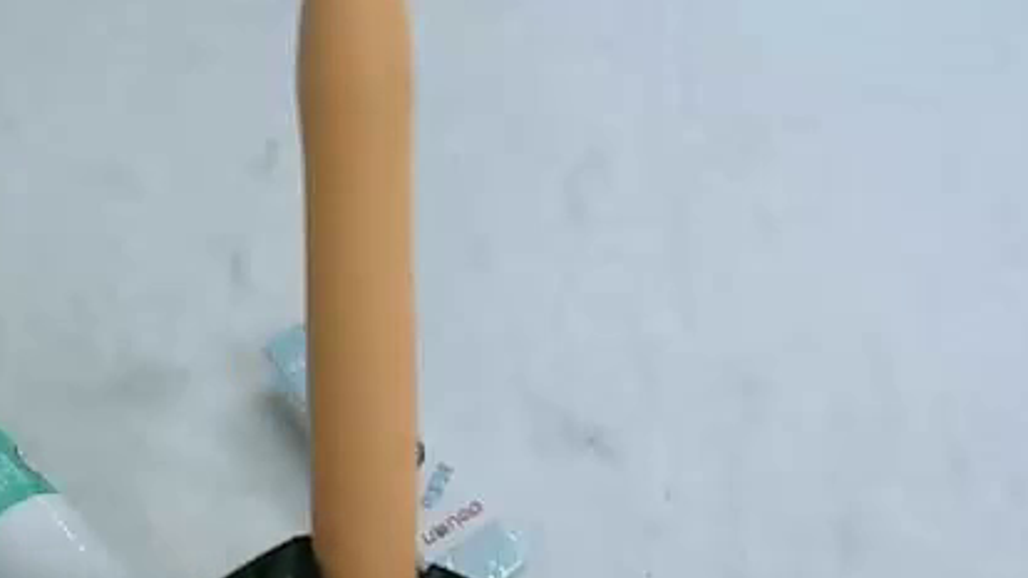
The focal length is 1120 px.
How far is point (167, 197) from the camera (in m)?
0.22
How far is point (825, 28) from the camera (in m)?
0.27
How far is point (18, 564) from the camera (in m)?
0.17
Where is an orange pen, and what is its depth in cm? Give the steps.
Location: (358, 212)
Edges: (312, 452), (419, 450)
Span in pixels = sqrt((419 - 312)^2 + (452 - 450)^2) = 107 px
Actual span ≈ 1.2 cm
Depth = focal length * actual span / span in pixels = 1120 * 1.2 / 107 = 12.6 cm
